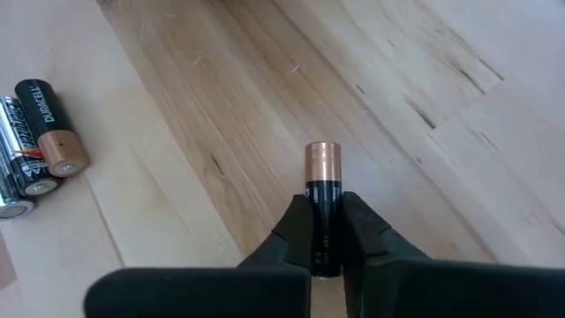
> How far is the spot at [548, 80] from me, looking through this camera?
9.9 cm
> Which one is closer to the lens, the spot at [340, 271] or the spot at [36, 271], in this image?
the spot at [340, 271]
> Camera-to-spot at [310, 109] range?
10.4 cm
